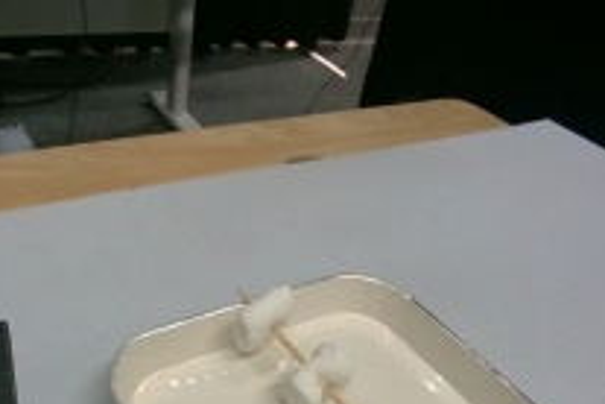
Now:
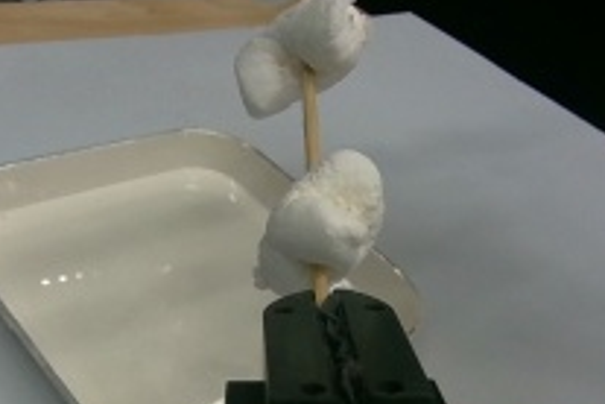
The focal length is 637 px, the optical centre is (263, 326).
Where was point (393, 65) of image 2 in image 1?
[538, 180]
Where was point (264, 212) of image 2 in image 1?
[420, 361]
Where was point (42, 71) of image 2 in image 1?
[194, 210]
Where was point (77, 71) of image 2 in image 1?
[226, 208]
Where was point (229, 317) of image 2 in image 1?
out of view
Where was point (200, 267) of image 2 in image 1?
out of view
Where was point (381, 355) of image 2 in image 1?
on the gripper
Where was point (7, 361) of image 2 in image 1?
out of view
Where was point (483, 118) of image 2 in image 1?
out of view
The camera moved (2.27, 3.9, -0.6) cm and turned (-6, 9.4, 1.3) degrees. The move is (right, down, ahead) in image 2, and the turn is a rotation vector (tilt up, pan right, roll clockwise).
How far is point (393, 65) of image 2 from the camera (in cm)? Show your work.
Same point in image 1: (538, 180)
Lens distortion: small
Without the rotation = (538, 180) rotated by (6, -9.4, -1.3) degrees = (423, 113)
Shift in y = 113 - 65 = 48 px
Pixels from centre = 113 - 326 = -213 px
Depth = (focal length * move down - pixels from centre * move ahead) / shift = (637 * 3.9 - (-213) * (-0.6)) / 48 = (2484.3 - 127.8) / 48 = 2356.5 / 48 = 49.1 cm
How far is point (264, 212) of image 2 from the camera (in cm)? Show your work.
Same point in image 1: (420, 361)
Lens distortion: small
Without the rotation = (420, 361) rotated by (6, -9.4, -1.3) degrees = (312, 292)
Shift in y = 292 - 212 = 80 px
Pixels from centre = 292 - 326 = -34 px
Depth = (focal length * move down - pixels from centre * move ahead) / shift = (637 * 3.9 - (-34) * (-0.6)) / 80 = (2484.3 - 20.4) / 80 = 2463.9 / 80 = 30.8 cm
